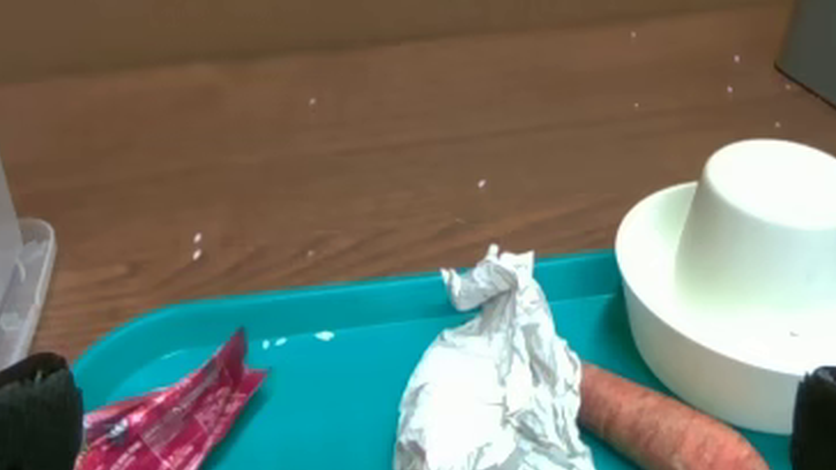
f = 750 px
If the gripper were to line up with the teal tray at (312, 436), would it shift left or right?
=> Left
lateral/vertical alignment correction for the red snack wrapper
=> Left by 10.2cm / down by 14.1cm
Question for the scene: gripper goes 25cm ahead in its facing direction — is the teal tray still beyond it? Answer yes or no.
=> No
